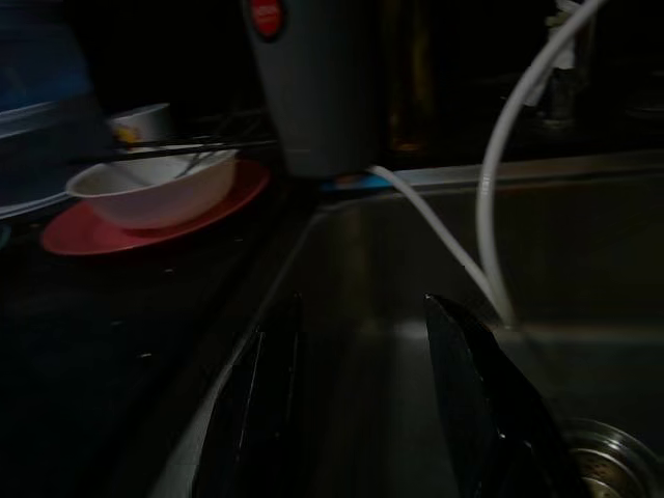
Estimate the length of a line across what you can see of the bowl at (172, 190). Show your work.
Physical size ≈ 11.9 cm
Edges: (87, 201), (231, 184)
Size in the image = sqrt((231 - 87)^2 + (201 - 184)^2) = 145 px
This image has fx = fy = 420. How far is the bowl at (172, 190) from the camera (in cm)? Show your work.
Depth = focal length * physical size / size in the image = 420 * 11.9 / 145 = 34.5 cm
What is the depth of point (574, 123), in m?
0.448
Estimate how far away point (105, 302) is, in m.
0.296
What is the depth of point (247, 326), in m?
0.297
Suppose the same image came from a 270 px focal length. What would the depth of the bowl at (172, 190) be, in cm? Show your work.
Depth = focal length * physical size / size in the image = 270 * 11.9 / 145 = 22.2 cm
